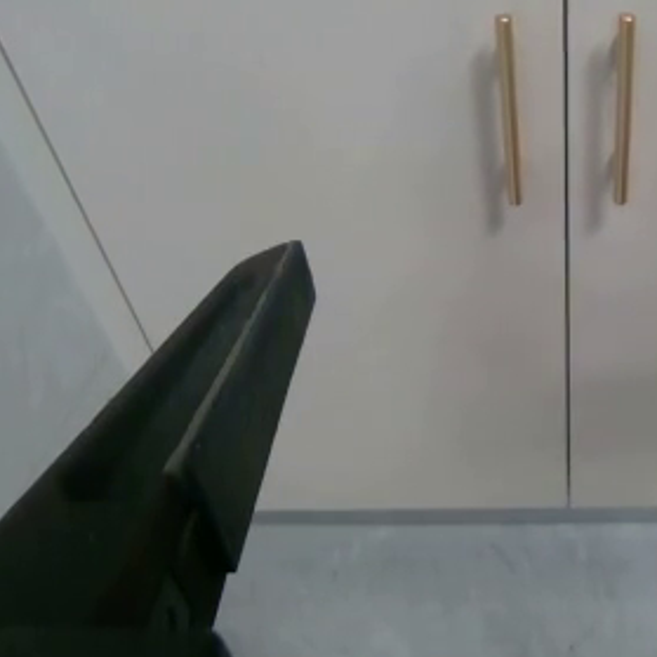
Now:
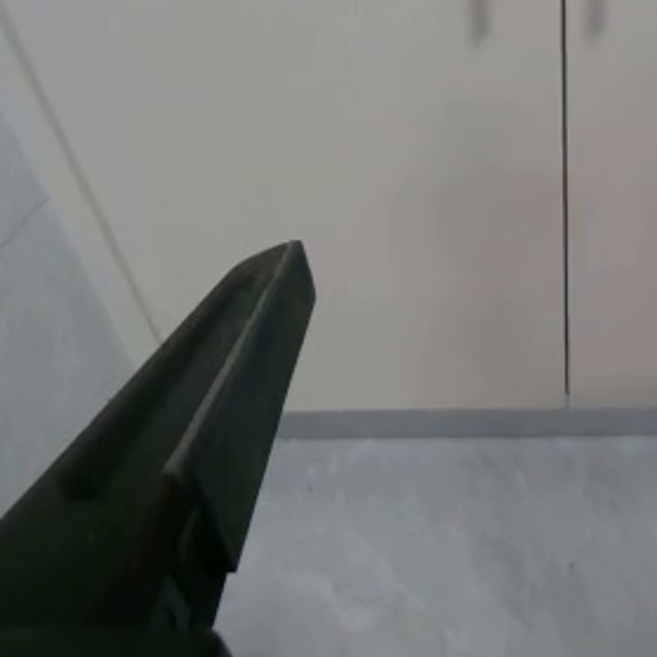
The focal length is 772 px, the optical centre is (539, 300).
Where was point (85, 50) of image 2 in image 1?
[152, 241]
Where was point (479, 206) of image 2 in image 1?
[491, 354]
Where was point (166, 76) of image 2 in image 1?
[220, 259]
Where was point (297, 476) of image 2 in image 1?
[323, 562]
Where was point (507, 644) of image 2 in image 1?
out of view
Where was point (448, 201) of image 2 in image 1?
[464, 351]
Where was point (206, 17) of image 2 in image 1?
[257, 216]
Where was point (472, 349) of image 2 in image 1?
[483, 463]
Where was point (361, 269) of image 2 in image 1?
[386, 402]
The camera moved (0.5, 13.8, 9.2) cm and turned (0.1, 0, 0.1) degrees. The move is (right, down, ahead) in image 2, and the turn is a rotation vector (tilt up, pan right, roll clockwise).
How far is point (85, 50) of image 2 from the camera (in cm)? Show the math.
Match in image 1: (152, 241)
Lens distortion: small
With the camera's turn undone = (152, 241) rotated by (-0.1, 0, -0.1) degrees = (152, 243)
Shift in y = 243 - 50 = 193 px
Pixels from centre = 243 - 300 = -57 px
Depth = (focal length * move down - pixels from centre * move ahead) / shift = (772 * 13.8 - (-57) * 9.2) / 193 = (10653.6 - (-524.4)) / 193 = 11178 / 193 = 57.9 cm
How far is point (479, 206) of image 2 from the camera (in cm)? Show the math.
Match in image 1: (491, 354)
Lens distortion: small
With the camera's turn undone = (491, 354) rotated by (-0.1, 0, -0.1) degrees = (491, 355)
Shift in y = 355 - 206 = 149 px
Pixels from centre = 355 - 300 = 55 px
Depth = (focal length * move down - pixels from centre * move ahead) / shift = (772 * 13.8 - 55 * 9.2) / 149 = (10653.6 - 506) / 149 = 10147.6 / 149 = 68.1 cm
